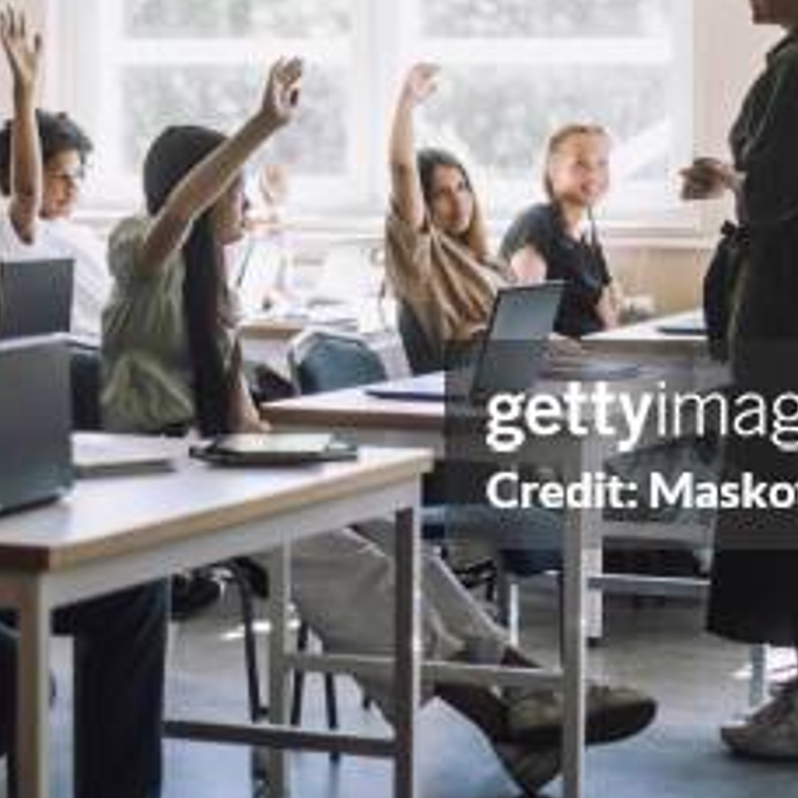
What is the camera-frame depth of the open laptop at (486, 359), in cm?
453.9
